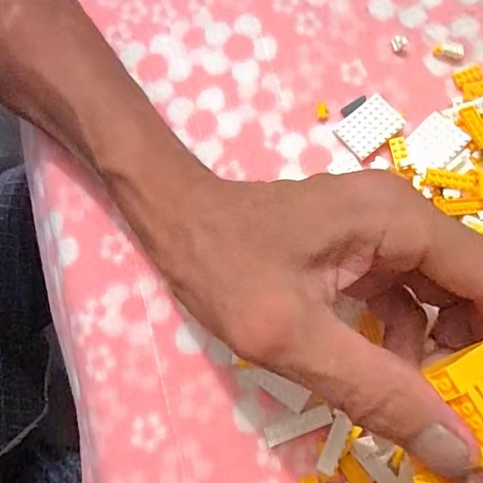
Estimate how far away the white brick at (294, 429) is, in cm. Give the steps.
Endpoints: (265, 438), (331, 412)
Real size ~ 3.4 cm
Size in the image = sqrt((331 - 265)**2 + (438 - 412)**2) = 71 px
Focal length ~ 460 px
Depth = focal length * real size / size in the image = 460 * 3.4 / 71 = 22.0 cm
